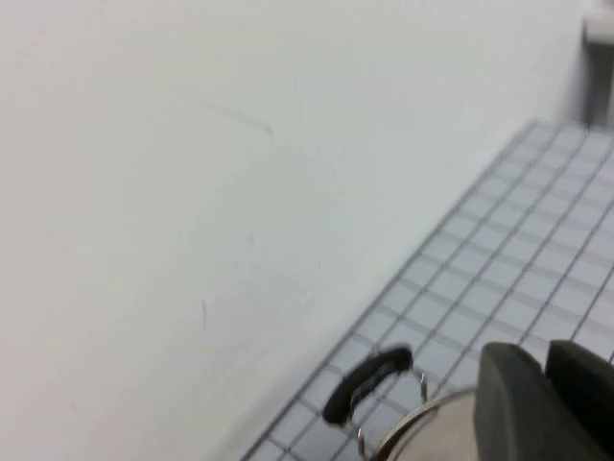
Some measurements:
<question>What distance separates pixel [442, 73] from the camera?</question>
<answer>I'd say 65.4 cm.</answer>
<question>Next: pixel [421, 229] or pixel [592, 19], which is closer to the camera?</question>
<answer>Pixel [421, 229], I think.</answer>
<question>How far from the camera would you say pixel [377, 372] is?</question>
<answer>41.7 cm.</answer>
<question>Find the distance between pixel [379, 268] and the camera.</question>
<answer>About 69.4 cm.</answer>
<question>Which of these two is further from the camera: pixel [55, 334], pixel [514, 69]?</question>
<answer>Looks like pixel [514, 69].</answer>
<question>How far do you reckon pixel [442, 73] is from pixel [514, 69]?</question>
<answer>Around 20.4 cm, point to point.</answer>
